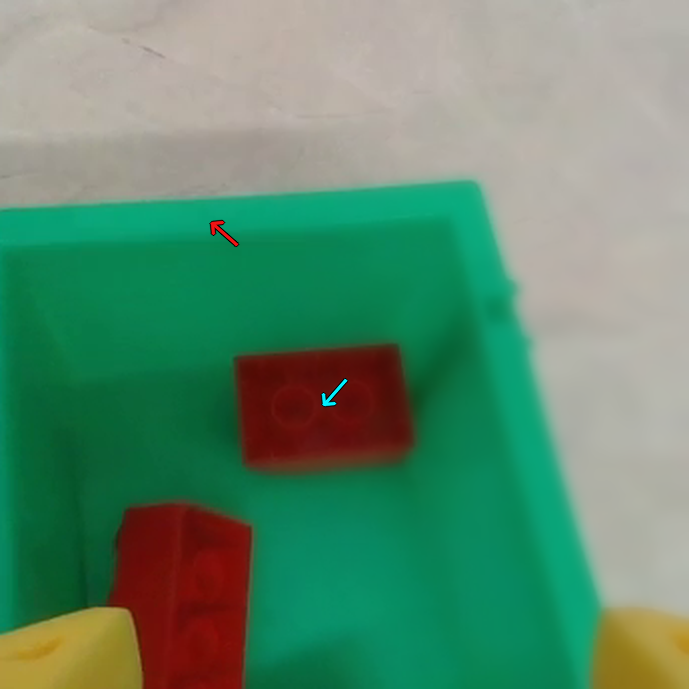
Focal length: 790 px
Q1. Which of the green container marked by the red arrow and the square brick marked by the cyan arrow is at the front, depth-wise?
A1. The green container

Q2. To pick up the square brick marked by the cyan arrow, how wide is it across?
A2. 3.3 centimetres

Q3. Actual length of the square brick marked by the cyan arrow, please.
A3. 4.7 centimetres

